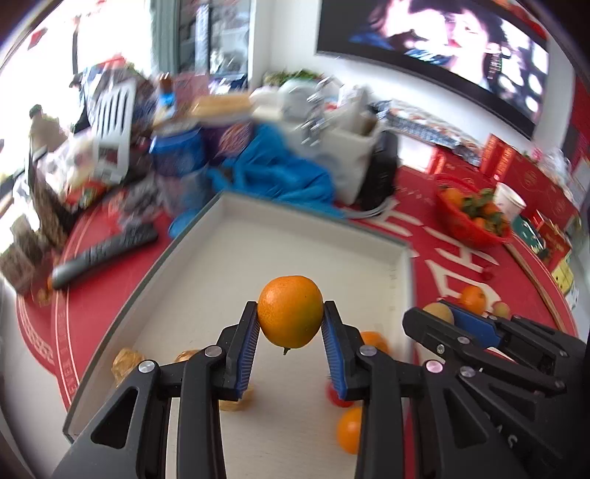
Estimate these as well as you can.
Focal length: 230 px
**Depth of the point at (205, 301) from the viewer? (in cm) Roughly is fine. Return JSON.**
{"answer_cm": 18}

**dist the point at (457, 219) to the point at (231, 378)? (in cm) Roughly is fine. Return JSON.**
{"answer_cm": 31}

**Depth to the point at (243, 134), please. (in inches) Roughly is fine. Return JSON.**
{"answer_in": 9}

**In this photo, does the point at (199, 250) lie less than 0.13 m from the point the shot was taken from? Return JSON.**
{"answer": false}

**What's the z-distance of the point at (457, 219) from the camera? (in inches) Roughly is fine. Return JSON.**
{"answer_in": 10}

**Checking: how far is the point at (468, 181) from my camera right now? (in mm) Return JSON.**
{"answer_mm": 991}

